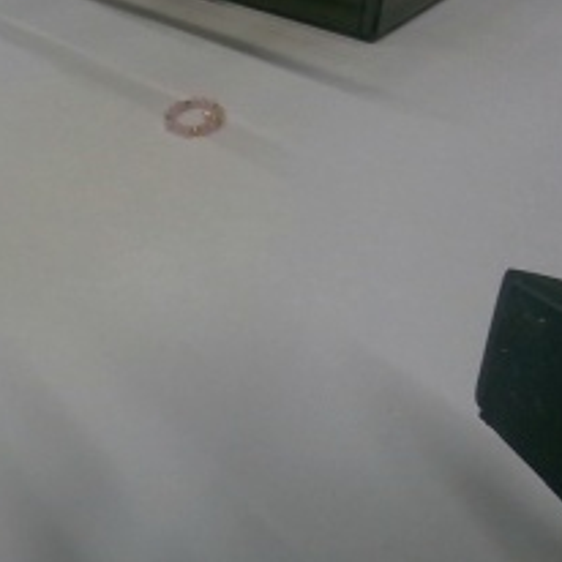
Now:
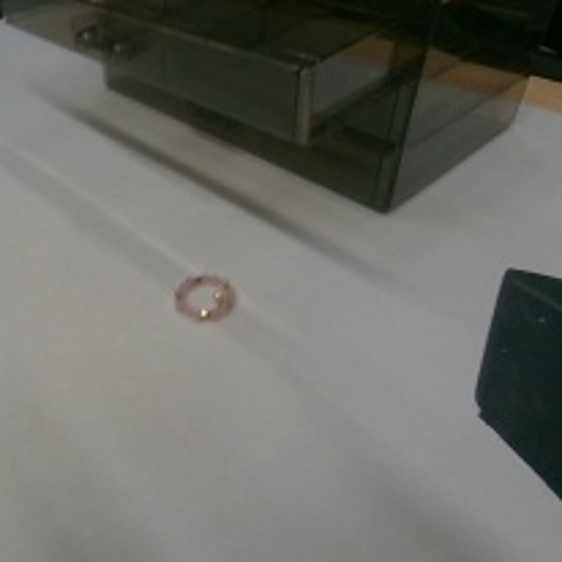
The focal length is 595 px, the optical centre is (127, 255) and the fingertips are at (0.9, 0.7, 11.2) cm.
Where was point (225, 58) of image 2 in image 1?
out of view
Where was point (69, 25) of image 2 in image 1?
out of view
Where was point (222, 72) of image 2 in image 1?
out of view
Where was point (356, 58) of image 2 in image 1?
out of view
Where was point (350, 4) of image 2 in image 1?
out of view
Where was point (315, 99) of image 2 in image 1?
out of view
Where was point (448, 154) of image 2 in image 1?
out of view
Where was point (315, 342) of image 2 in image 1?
[304, 146]
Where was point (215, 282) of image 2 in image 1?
[203, 104]
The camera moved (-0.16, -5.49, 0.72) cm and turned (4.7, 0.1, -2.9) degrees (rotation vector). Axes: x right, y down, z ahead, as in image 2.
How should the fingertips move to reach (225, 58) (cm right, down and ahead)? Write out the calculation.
Match in image 1: out of view, so can't triangulate
Estimated depth ≈ 23.2 cm
Right of the camera = (x - centre x) * depth / focal length = (225 - 127) * 23.2 / 595 = 3.8 cm
Down from the camera = (y - centre y) * depth / focal length = (58 - 255) * 23.2 / 595 = -7.7 cm
From the fingertips = (right, down, depth) - fingertips = (3.8, -7.7, 23.2) - (0.9, 0.7, 11.2) = (2.9, -8.4, 12.0) cm
Between the fingers? no
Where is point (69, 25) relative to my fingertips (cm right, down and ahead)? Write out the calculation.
Match in image 1: out of view, so can't triangulate
Estimated depth ≈ 30.7 cm
Right of the camera = (x - centre x) * depth / focal length = (69 - 127) * 30.7 / 595 = -3.0 cm
Down from the camera = (y - centre y) * depth / focal length = (25 - 255) * 30.7 / 595 = -11.9 cm
From the fingertips = (right, down, depth) - fingertips = (-3.0, -11.9, 30.7) - (0.9, 0.7, 11.2) = (-3.9, -12.6, 19.5) cm
Between the fingers? no
